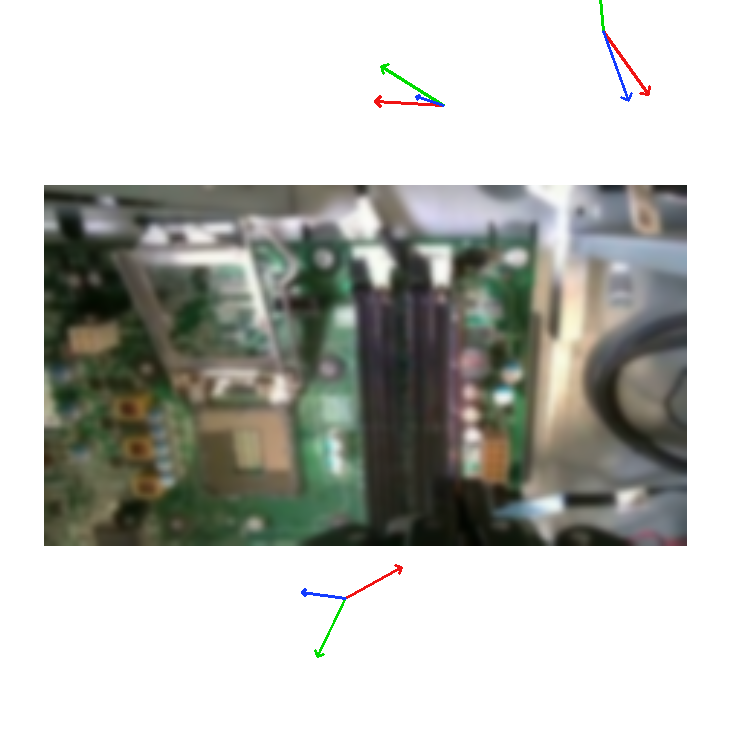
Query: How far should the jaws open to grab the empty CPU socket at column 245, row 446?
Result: 4.0 cm
